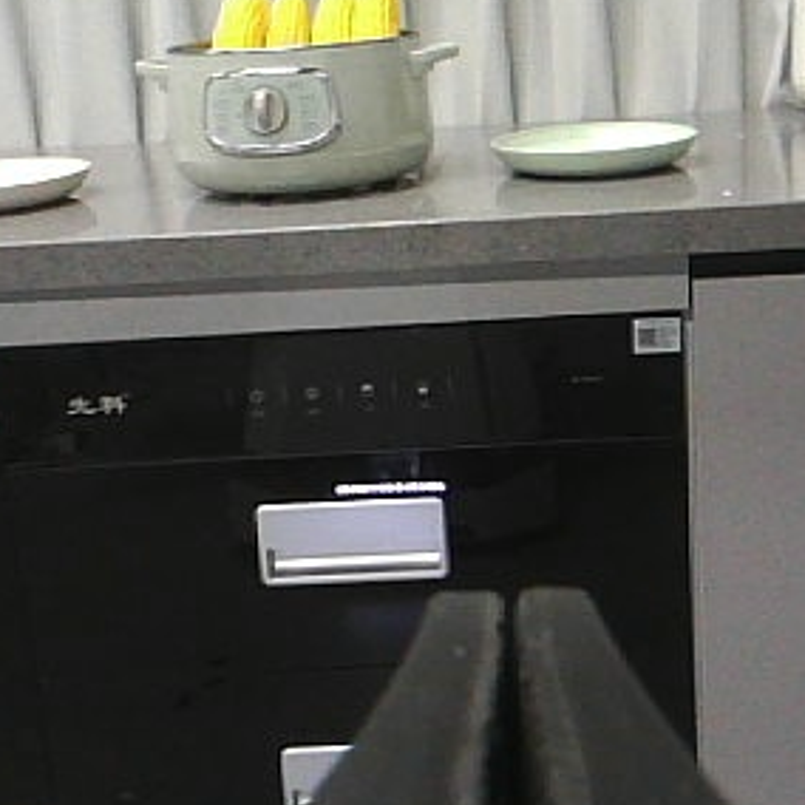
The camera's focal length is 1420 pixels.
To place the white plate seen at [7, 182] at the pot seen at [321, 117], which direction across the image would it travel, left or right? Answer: right
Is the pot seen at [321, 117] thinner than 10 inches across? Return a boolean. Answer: true
